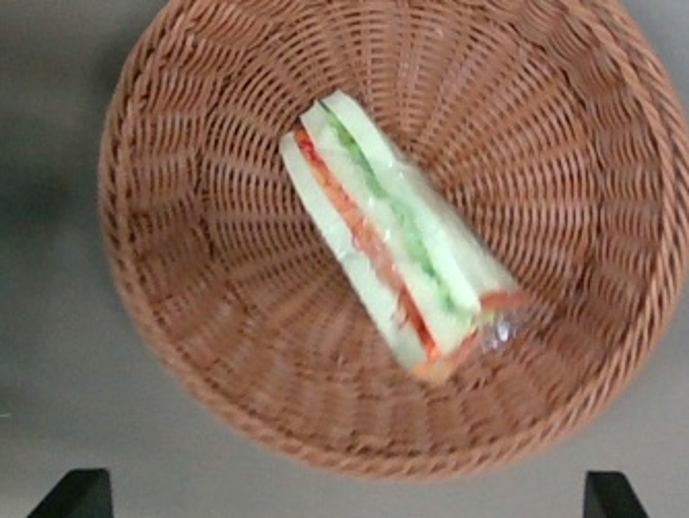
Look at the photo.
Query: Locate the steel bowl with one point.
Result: not in this picture
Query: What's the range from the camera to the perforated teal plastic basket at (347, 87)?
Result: perforated teal plastic basket not found
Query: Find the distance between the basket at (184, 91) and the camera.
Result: 40.9 cm
